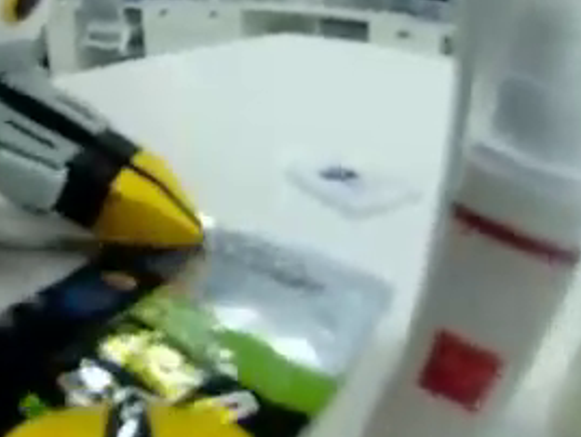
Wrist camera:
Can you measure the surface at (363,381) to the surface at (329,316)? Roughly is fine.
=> Approximately 0.03 m
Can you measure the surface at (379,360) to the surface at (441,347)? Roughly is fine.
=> Approximately 0.08 m
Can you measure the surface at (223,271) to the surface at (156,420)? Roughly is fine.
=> Approximately 0.10 m
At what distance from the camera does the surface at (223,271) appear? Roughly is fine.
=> Approximately 0.19 m
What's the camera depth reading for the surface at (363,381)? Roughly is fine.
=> Approximately 0.15 m
